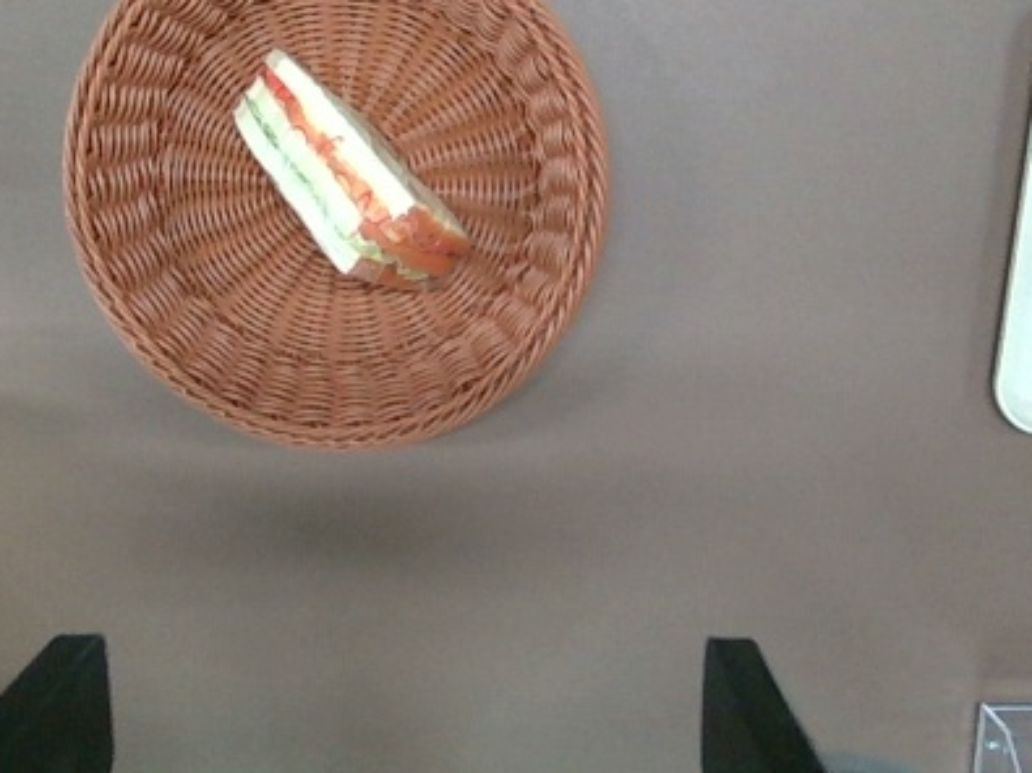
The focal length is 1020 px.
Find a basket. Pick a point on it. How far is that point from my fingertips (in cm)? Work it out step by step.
Where the fingertips would meet: pixel (415, 654), depth ≈ 16.3 cm
Basket: pixel (406, 14), depth ≈ 56.5 cm
Forward = object depth - fingertip depth = 56.5 - 16.3 = 40.2 cm
Right of the fingertips ≈ -3.5 cm
Down from the fingertips ≈ -22.8 cm
Distance = sqrt(forward^2 + right^2 + down^2) = sqrt(40.2^2 + (-3.5)^2 + (-22.8)^2) = 46.3 cm
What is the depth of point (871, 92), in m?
0.587
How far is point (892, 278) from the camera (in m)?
0.609
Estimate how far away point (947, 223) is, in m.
0.602
